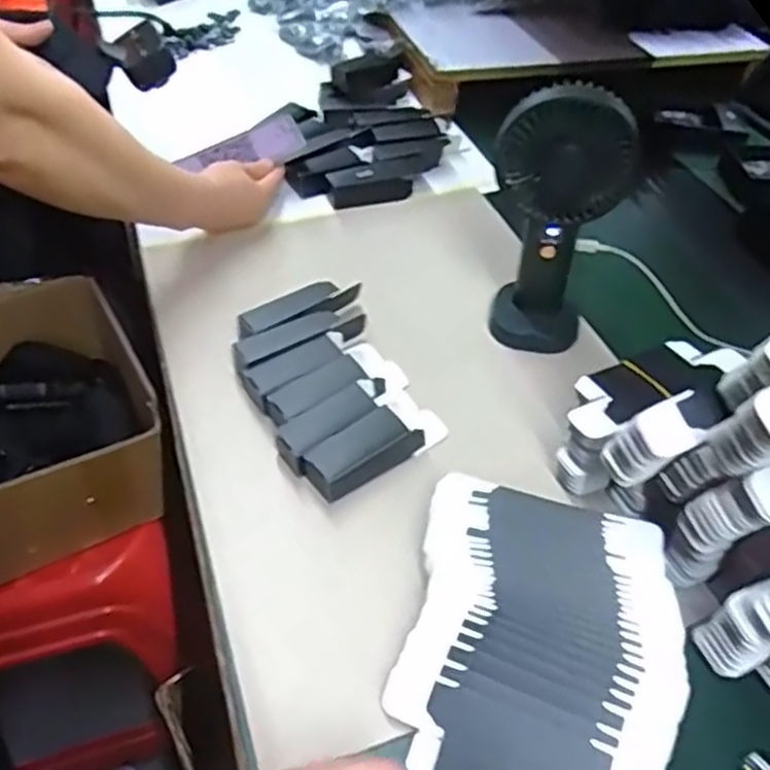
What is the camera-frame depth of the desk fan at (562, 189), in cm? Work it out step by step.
Edge pixels: (592, 82), (498, 341)
True span across the view ≈ 21.9 cm
Apparent span = √((592 − 498)² + (341 − 82)²) = 276 px
Focal length ≈ 720 px
Depth = focal length × true span ÷ apparent span = 720 × 21.9 ÷ 276 = 57.1 cm
